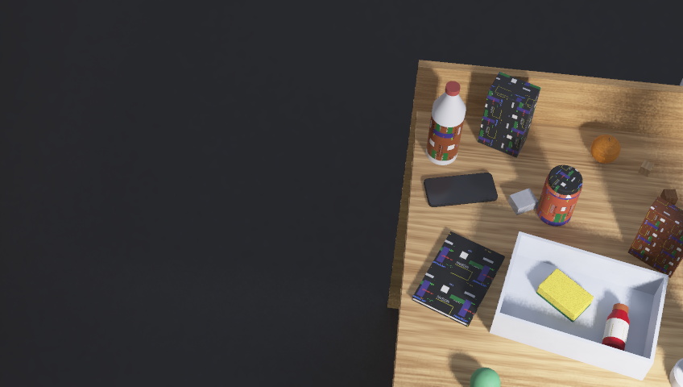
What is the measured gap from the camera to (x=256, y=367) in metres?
2.889

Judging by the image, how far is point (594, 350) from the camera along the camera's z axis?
1.852 m

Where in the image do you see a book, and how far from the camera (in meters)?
(458, 279), 1.986 meters

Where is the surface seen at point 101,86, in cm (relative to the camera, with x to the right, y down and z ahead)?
(-85.0, -37.8, 350.0)

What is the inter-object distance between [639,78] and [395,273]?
4.433ft

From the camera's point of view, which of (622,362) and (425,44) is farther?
(425,44)

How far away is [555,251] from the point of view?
6.503 ft

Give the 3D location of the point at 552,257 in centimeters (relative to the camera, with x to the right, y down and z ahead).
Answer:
(42.7, 13.0, 200.1)

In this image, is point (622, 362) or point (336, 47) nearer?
point (622, 362)

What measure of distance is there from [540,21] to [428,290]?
2048 mm

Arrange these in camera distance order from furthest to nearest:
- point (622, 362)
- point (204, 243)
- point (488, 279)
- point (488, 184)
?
point (204, 243)
point (488, 184)
point (488, 279)
point (622, 362)

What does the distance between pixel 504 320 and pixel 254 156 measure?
5.324ft

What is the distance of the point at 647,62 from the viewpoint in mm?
3633

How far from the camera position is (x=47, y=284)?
3.032 metres

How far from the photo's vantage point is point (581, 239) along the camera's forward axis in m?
2.063

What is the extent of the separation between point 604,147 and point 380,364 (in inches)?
42.32

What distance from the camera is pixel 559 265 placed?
2.014 meters

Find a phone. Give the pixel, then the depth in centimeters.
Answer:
(460,189), 211.9 centimeters

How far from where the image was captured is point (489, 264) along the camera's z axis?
2008 millimetres
